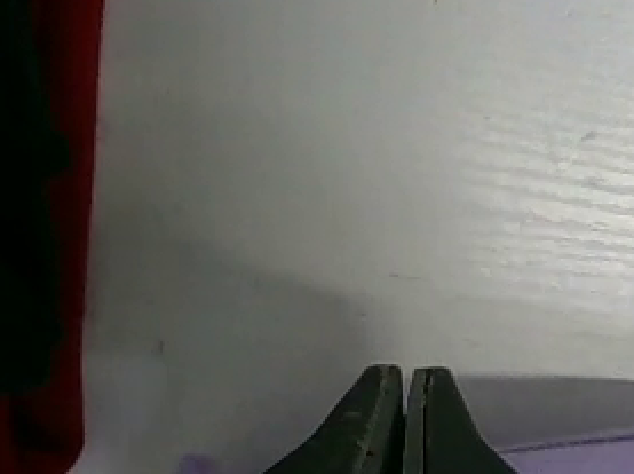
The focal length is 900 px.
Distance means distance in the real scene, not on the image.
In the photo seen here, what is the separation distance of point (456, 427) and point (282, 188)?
0.251 feet

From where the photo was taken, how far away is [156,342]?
0.594ft

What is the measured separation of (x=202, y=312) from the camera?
7.05 inches

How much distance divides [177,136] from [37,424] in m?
0.061

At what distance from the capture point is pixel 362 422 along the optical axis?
0.377ft

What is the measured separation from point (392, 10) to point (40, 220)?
0.239 ft

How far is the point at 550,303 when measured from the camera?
170 mm

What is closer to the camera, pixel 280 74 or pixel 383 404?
pixel 383 404

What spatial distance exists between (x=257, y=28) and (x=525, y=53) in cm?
5.0

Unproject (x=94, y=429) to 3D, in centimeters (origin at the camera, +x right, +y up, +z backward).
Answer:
(-4.5, -3.9, -18.5)

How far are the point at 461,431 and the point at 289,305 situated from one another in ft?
0.240

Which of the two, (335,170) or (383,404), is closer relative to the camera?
(383,404)

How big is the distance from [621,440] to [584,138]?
0.061 metres

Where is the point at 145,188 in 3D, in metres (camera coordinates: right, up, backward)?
(-0.033, 0.009, -0.177)

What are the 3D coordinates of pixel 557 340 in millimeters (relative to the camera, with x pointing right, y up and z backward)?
(47, -20, -170)

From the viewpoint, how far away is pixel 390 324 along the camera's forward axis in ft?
0.572

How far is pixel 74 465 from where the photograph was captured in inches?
7.30

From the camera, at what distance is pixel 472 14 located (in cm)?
16.5

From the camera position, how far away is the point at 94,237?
18.0 centimetres

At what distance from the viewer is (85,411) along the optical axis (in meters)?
0.185
